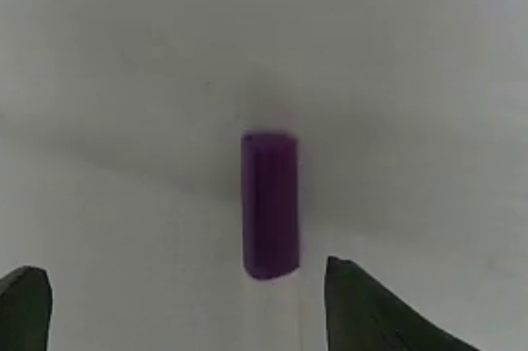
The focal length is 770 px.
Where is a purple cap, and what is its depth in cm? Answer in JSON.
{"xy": [270, 206], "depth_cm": 16.5}
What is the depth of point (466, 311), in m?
0.166
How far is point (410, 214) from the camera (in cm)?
16.3
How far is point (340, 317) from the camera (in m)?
0.133
